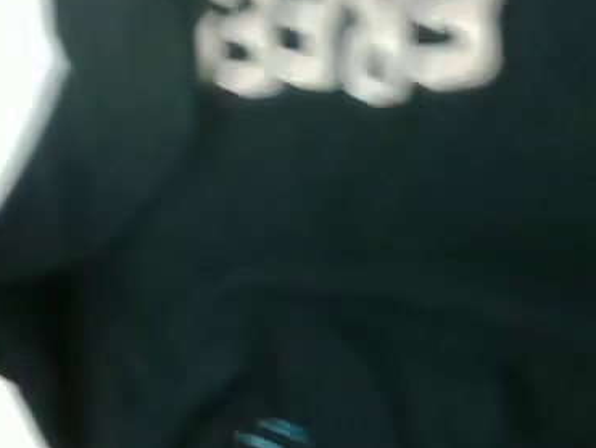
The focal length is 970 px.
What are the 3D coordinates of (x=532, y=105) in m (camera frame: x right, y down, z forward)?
(0.071, -0.036, 0.295)

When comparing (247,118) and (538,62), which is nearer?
(538,62)

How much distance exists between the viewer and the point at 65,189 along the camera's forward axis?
52.1 cm

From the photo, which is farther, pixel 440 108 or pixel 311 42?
pixel 311 42

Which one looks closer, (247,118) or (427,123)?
(427,123)

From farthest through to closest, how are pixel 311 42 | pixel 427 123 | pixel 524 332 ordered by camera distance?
pixel 311 42, pixel 427 123, pixel 524 332

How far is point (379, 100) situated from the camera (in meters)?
0.349

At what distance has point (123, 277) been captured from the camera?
469mm

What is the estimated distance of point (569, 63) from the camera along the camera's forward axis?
0.286 metres

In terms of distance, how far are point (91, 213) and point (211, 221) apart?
0.104m

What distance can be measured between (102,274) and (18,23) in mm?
214

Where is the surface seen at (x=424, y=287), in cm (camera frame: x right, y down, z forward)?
(4.1, 2.1, 31.9)

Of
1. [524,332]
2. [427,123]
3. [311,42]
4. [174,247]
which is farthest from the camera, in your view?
[174,247]

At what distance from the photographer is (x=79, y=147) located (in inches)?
20.32

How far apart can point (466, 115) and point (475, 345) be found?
7.4cm

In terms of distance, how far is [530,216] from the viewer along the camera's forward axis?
0.290 metres

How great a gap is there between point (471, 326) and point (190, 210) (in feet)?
0.557

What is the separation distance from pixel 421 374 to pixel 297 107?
124 millimetres

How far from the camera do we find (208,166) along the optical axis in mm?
428

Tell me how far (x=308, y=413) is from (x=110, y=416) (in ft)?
0.457

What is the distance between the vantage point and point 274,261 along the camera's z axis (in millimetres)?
382

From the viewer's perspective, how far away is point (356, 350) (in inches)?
13.41

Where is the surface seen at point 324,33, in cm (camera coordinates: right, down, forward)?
(1.0, -7.4, 37.7)
